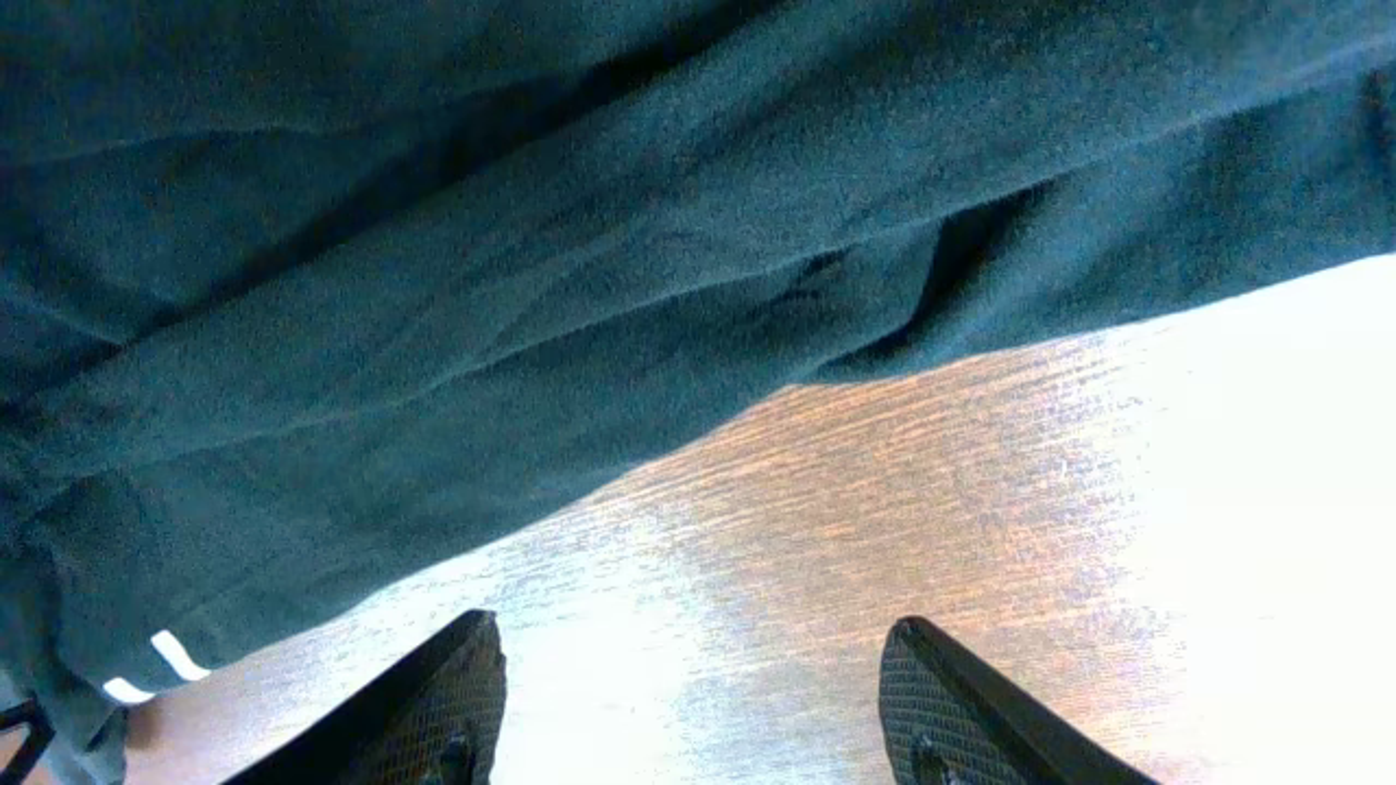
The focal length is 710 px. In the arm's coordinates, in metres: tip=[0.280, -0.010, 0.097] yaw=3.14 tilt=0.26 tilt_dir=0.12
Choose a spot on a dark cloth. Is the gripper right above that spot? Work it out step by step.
Dark cloth: pixel (432, 243)
Where the gripper would land: (790, 368)
Offset right in the image ≈ -0.088 m
Offset up in the image ≈ 0.029 m
Image right, in the arm's axes = (cos(yaw), sin(yaw)) = (cos(3.14), sin(3.14)) = (-1.000, 0.002)
Image up, in the arm's axes = (-sin(yaw), cos(yaw)) = (-0.002, -1.000)
Move = offset right * image right + offset up * image up = -0.088 * (-1.000, 0.002) + 0.029 * (-0.002, -1.000) = (0.088, -0.029) m
Goal = tip + move = (0.280, -0.010) + (0.088, -0.029) = (0.368, -0.039) m
Distance to move = sqrt(0.088^2 + (-0.029)^2) = 0.093 m
Lined up (within 0.02 m)? 0.093 >= 0.02, so no
